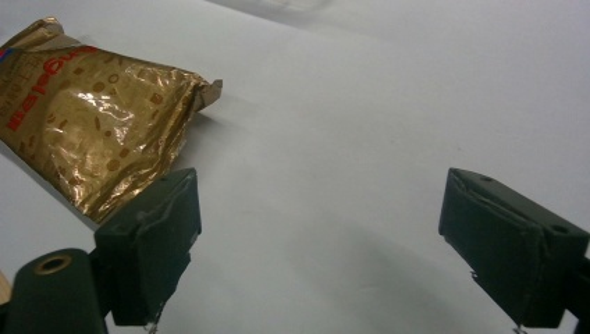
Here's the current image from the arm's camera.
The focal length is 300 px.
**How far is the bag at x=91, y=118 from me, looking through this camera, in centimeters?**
~15.8 centimeters

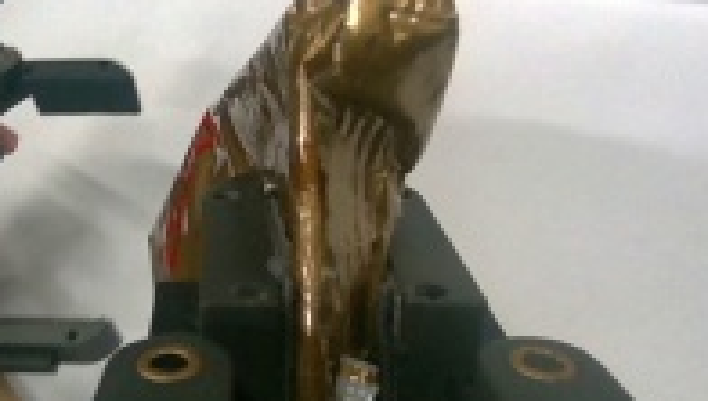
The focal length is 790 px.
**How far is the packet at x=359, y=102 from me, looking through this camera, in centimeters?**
~9.3 centimeters

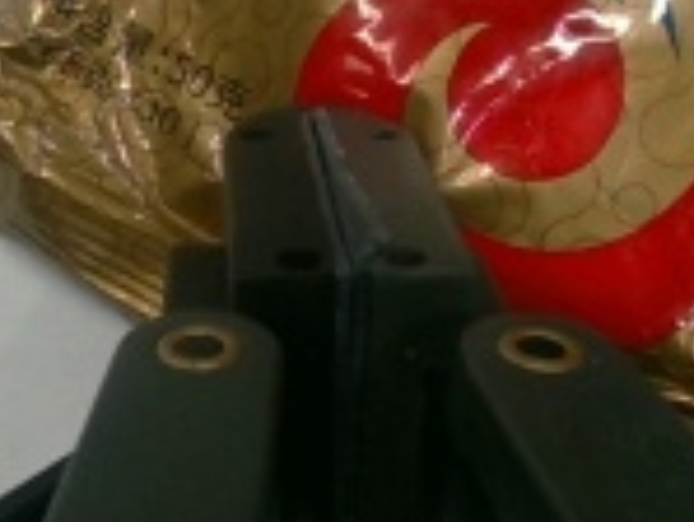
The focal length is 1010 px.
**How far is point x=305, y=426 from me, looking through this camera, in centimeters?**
~8.0 centimeters

